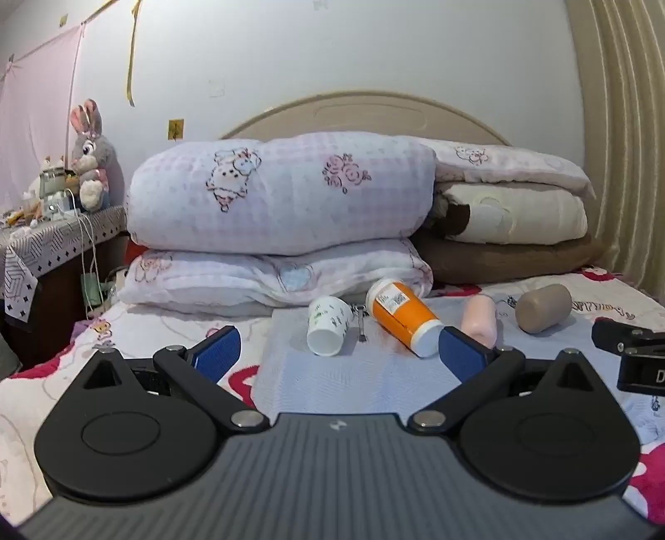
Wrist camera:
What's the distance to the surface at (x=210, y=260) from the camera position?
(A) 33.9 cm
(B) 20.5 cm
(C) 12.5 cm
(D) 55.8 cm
D
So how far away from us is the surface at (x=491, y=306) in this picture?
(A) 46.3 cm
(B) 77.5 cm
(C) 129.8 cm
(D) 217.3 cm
A
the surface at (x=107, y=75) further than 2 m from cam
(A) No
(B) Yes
A
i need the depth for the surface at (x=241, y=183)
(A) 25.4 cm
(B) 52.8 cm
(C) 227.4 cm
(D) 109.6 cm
B
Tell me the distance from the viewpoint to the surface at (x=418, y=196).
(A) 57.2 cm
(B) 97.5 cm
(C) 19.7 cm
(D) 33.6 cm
A
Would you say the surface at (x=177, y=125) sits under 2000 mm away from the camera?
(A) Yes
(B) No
A
